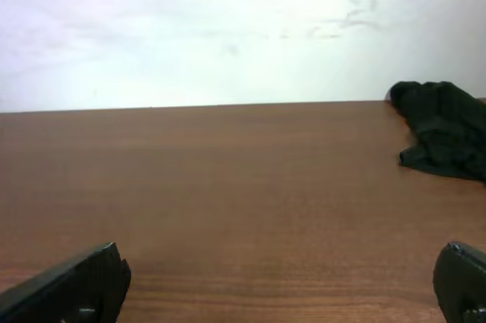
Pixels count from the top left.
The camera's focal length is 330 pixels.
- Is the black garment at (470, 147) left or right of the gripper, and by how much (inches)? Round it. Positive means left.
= -10
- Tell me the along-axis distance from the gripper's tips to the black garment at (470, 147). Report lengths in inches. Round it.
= 13
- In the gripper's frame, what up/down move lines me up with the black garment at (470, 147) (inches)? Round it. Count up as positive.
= -3
